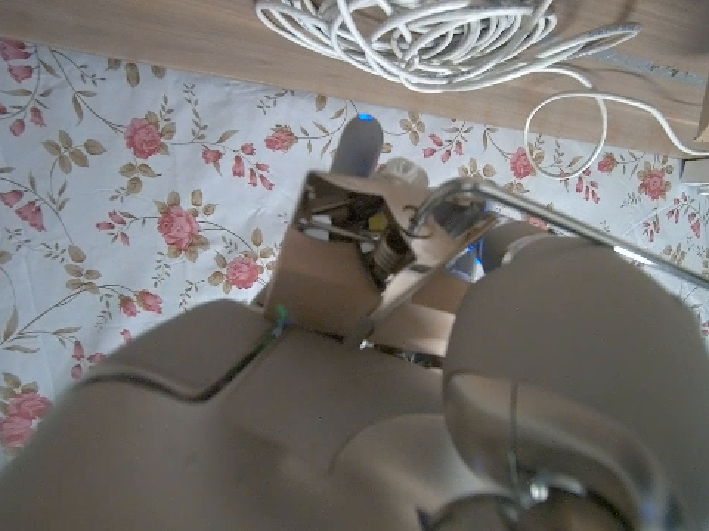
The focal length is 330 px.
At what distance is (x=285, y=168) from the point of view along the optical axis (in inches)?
20.63

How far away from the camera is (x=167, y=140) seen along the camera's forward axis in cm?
49.8

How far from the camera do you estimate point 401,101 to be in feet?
1.546

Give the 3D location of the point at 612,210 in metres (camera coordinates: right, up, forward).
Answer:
(0.516, 0.103, 0.606)

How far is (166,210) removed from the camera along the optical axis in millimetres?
510

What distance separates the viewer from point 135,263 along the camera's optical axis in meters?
0.513

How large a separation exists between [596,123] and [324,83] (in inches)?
15.32

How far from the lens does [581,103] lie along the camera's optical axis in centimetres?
38.2

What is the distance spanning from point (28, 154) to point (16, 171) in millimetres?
26

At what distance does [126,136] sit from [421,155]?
1.411ft

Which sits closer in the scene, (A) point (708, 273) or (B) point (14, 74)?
(B) point (14, 74)

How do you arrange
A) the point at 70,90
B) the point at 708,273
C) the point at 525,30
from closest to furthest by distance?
the point at 525,30
the point at 70,90
the point at 708,273

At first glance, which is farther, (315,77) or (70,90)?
(70,90)

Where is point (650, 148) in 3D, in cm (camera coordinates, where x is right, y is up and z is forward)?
(55.5, 20.4, 56.2)

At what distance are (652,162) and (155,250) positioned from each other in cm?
91.2

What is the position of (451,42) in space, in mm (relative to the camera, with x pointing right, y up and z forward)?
(79, 166, 260)

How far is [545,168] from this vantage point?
58.2 centimetres

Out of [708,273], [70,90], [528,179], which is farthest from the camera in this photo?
[708,273]

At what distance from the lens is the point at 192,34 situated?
33.4 centimetres

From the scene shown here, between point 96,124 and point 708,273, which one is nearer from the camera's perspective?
point 96,124

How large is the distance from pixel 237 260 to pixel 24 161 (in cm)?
27.8

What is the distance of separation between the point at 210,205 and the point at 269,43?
253mm

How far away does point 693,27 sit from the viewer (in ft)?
0.716
